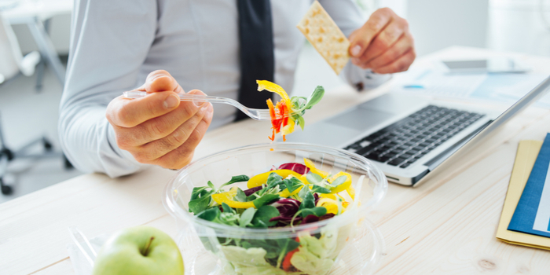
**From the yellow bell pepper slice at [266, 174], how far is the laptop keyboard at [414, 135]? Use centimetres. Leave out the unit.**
29.5

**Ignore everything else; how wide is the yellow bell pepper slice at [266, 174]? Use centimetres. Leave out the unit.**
1.0

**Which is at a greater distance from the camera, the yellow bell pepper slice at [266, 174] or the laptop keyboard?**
laptop keyboard

